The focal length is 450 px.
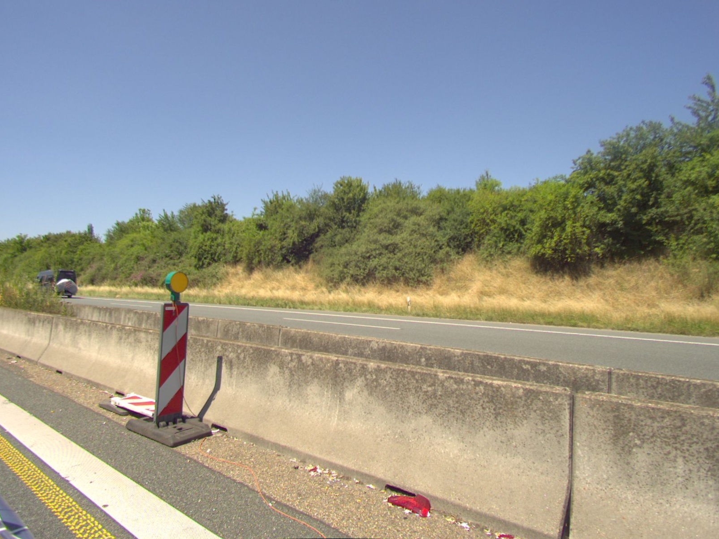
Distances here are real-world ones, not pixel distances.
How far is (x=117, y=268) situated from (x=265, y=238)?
28.2 meters

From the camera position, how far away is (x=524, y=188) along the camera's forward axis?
28.9 metres

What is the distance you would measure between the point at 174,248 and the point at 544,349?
48100mm

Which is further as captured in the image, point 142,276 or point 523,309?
point 142,276

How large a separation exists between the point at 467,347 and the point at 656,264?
17003 mm

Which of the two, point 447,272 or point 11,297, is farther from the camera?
point 447,272

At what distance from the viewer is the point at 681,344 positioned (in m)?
13.3

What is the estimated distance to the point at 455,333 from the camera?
14.9m

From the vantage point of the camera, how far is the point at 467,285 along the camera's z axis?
26.9 metres

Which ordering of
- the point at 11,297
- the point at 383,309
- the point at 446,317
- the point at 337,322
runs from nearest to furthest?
the point at 11,297, the point at 337,322, the point at 446,317, the point at 383,309

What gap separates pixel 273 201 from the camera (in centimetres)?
4443

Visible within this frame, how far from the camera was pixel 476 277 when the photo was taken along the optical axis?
1084 inches

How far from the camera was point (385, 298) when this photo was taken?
2467 cm

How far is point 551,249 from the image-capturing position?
24.7 meters

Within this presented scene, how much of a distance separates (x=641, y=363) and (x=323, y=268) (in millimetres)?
27408

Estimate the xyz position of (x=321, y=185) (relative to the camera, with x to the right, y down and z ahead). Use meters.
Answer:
(-3.47, -7.45, 40.87)

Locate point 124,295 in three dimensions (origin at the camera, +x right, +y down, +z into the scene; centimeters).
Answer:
(-2407, 257, 4477)

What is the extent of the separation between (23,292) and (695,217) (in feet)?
89.1

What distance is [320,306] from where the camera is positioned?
1096 inches

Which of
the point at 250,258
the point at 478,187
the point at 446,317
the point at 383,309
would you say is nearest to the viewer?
the point at 446,317

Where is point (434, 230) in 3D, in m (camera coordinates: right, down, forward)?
(5.01, -2.54, 30.45)

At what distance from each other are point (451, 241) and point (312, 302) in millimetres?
10008

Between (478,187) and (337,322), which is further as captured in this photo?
(478,187)
